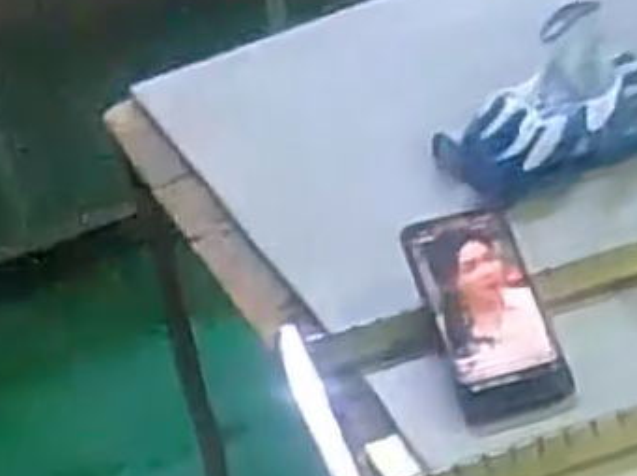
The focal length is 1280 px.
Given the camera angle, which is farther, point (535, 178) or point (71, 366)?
point (71, 366)

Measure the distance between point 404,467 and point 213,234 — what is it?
275 millimetres

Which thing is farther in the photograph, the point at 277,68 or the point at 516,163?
the point at 277,68

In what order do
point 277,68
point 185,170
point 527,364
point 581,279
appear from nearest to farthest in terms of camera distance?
point 527,364 → point 581,279 → point 185,170 → point 277,68

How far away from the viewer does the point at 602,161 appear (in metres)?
1.00

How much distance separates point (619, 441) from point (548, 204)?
254 mm

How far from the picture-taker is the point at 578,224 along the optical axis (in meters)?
1.01

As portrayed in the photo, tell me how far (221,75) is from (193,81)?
0.089 ft

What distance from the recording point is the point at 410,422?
2.863ft

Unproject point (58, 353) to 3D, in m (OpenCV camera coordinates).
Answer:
(-0.374, 0.167, 1.853)

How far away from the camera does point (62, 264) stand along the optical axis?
186.6 centimetres

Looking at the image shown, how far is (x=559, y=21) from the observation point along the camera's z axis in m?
1.06

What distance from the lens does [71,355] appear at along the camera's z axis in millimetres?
1861

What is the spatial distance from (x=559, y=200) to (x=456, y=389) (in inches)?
8.53

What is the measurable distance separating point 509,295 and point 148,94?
45.5 cm

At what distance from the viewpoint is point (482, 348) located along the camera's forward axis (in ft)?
2.79

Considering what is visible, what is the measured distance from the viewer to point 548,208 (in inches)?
39.82

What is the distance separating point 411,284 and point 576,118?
20.5 cm

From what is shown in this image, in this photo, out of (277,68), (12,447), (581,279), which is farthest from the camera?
(12,447)

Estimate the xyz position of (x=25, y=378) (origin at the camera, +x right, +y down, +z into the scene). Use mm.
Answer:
(-422, 202, 1853)

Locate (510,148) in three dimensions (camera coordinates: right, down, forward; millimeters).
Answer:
(152, -71, 1012)

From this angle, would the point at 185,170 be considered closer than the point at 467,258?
No

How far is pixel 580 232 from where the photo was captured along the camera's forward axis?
1.01 metres
